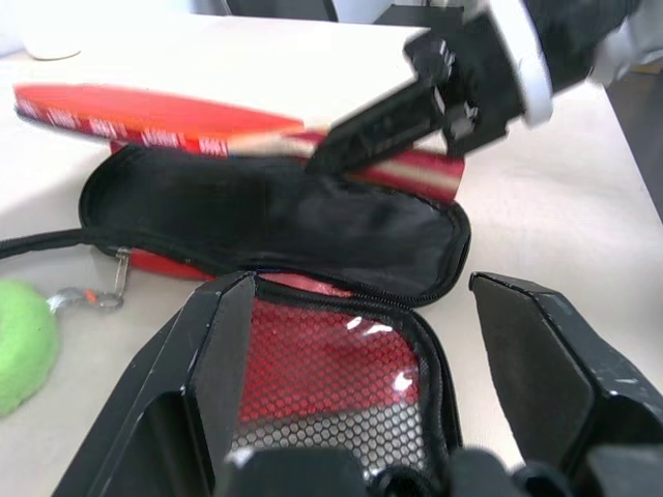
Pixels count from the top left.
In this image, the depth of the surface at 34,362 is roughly 7.7 inches.
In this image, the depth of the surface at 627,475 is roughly 2.1 inches.
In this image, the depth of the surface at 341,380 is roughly 7.1 inches.
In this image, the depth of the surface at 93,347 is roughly 8.2 inches.
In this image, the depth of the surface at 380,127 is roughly 7.3 inches.
